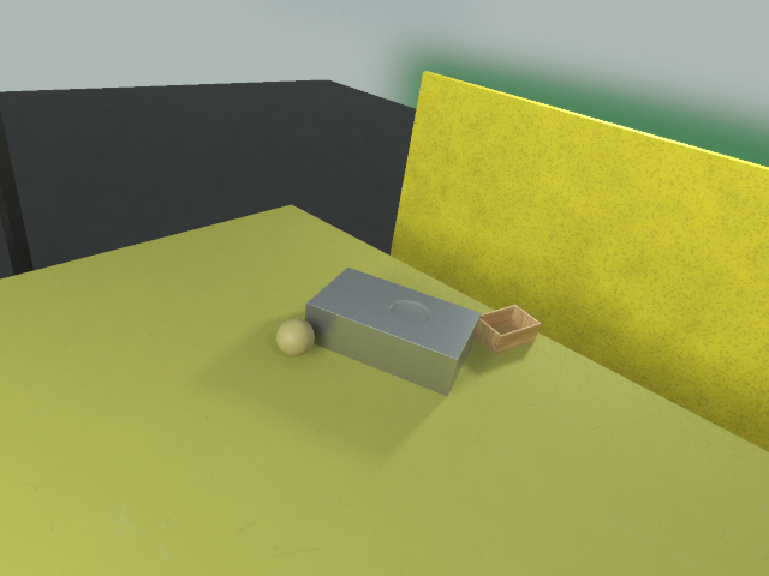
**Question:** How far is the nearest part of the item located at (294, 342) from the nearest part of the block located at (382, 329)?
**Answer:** 0.005 m

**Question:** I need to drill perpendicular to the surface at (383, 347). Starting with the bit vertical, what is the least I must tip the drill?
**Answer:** 90°

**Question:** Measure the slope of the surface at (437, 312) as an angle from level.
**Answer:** 0°

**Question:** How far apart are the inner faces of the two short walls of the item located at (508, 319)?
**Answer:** 0.066 m

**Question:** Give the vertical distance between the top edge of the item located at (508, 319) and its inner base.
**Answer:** 0.025 m

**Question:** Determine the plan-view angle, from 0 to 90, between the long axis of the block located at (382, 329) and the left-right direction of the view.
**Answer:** 23°

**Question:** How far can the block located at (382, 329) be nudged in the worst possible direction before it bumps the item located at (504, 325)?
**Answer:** 0.016 m

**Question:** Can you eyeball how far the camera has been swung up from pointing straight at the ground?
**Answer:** 60°

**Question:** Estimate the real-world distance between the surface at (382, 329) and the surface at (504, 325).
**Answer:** 0.203 m

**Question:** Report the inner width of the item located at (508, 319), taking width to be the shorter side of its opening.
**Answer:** 0.040 m

